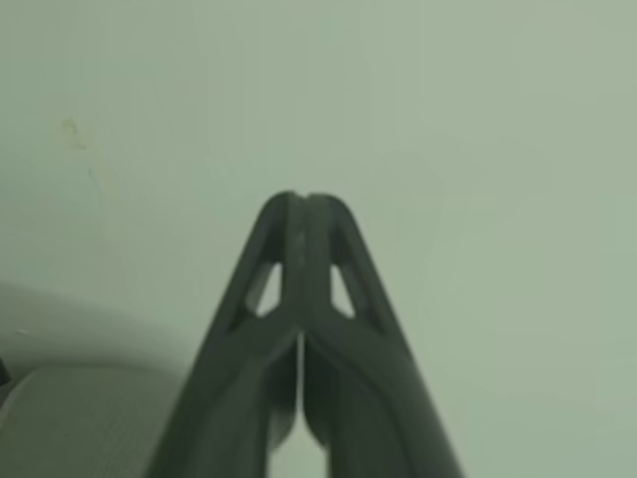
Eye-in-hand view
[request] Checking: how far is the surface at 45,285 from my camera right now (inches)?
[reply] It's 29.3 in away.
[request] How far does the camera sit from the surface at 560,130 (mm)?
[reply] Roughly 602 mm from the viewpoint.
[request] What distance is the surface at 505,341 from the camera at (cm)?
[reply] Roughly 74.3 cm.
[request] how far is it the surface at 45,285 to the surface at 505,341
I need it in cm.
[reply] Just about 45.0 cm.
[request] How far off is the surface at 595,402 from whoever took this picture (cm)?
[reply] Approximately 78.2 cm.
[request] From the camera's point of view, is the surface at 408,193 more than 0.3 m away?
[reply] Yes.
